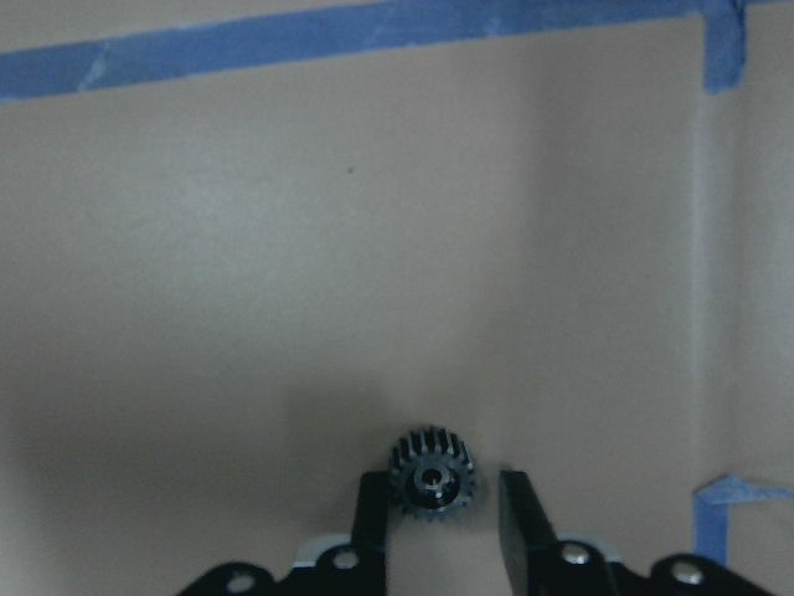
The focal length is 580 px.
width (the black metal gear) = 21 millimetres.
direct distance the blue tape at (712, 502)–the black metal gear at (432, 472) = 81 millimetres.
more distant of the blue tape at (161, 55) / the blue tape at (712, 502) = The blue tape at (712, 502).
